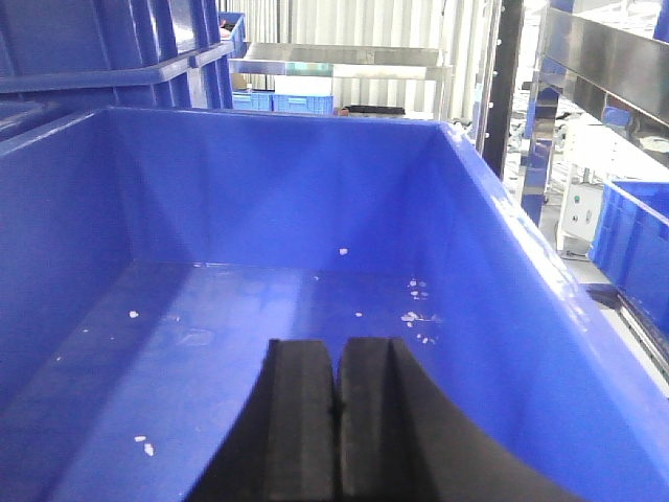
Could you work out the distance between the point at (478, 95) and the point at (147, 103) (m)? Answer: 0.533 metres
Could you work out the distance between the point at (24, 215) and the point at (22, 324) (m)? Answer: 0.077 metres
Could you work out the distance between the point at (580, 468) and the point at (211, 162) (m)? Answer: 0.419 metres
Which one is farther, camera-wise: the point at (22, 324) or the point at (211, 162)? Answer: the point at (211, 162)
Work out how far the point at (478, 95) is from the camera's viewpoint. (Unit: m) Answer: 0.840 metres
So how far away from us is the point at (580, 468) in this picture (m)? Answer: 0.174 metres
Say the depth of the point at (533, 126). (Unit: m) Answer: 0.808 metres
